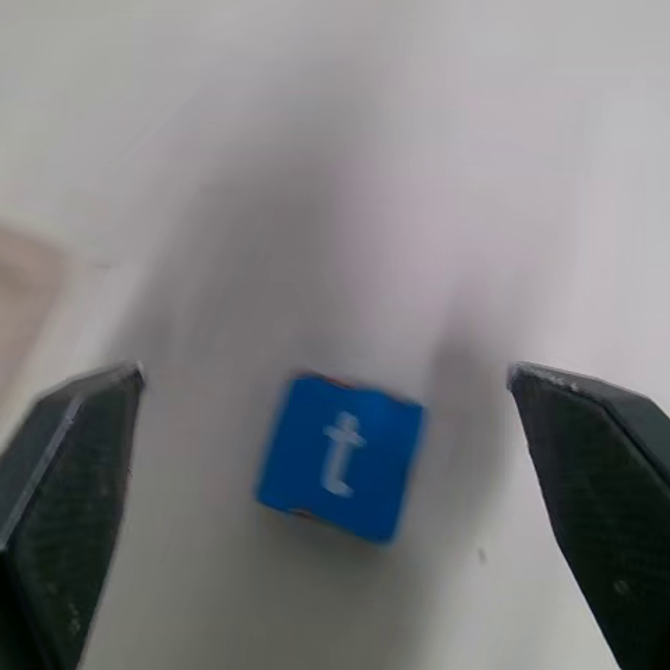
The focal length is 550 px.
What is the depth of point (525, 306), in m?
0.136
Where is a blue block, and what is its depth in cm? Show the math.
Pixel: (342, 445)
Edge pixels: (272, 436), (408, 475)
Apparent size = sqrt((408 - 272)^2 + (475 - 436)^2) = 141 px
True size ≈ 2.9 cm
Distance = focal length * true size / apparent size = 550 * 2.9 / 141 = 11.3 cm
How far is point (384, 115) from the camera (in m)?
0.153
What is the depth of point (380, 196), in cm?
14.7
